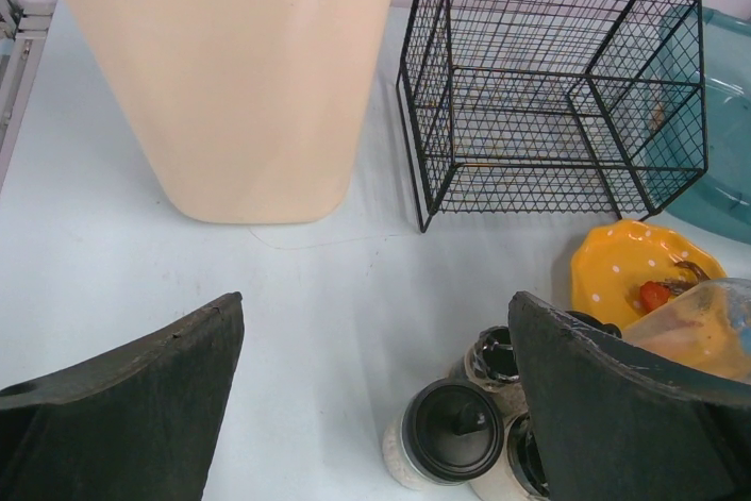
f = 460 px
1. To centre the bottle at (738, 330), which direction would be productive to pan, right or left?
right
2. Suppose a toss meant for the black cap at (453, 427) hit the bottle at (738, 330) instead. Did it go wide to the right or left of the target, as seen by the camera?
right
